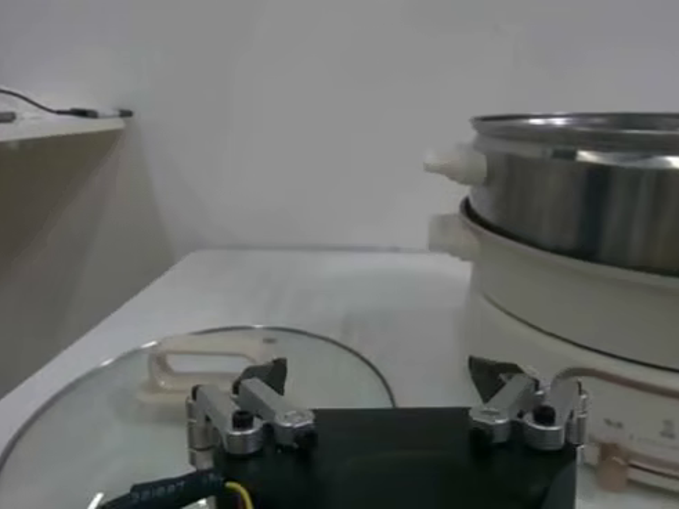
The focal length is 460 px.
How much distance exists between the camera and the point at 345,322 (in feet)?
1.68

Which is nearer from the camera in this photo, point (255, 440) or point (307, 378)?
point (255, 440)

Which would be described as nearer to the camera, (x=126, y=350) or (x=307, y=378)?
(x=307, y=378)

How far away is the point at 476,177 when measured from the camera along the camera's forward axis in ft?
1.06

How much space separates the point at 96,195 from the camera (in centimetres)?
76.8

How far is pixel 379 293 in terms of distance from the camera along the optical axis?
583 mm

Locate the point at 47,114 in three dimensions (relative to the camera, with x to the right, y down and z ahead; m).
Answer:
(-0.397, -0.191, 0.629)

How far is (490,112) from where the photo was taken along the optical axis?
0.65 meters

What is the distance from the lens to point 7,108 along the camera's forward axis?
659 millimetres

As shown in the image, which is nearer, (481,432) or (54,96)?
(481,432)

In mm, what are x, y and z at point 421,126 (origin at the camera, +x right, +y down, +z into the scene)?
(121, -188, 667)

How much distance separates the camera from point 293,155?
27.78 inches

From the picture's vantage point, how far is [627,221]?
234 mm

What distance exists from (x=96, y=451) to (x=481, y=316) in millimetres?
305

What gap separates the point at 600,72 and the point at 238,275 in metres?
0.58

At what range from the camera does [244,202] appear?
741mm

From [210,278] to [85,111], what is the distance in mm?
311

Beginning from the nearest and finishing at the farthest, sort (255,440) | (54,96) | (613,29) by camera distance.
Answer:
(255,440)
(613,29)
(54,96)

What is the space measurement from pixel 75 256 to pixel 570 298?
80.9cm

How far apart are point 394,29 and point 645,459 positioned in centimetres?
58.1

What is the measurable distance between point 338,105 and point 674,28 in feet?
1.51

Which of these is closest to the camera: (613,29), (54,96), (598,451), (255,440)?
(255,440)

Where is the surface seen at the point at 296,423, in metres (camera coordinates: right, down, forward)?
(-0.014, 0.057, 0.154)
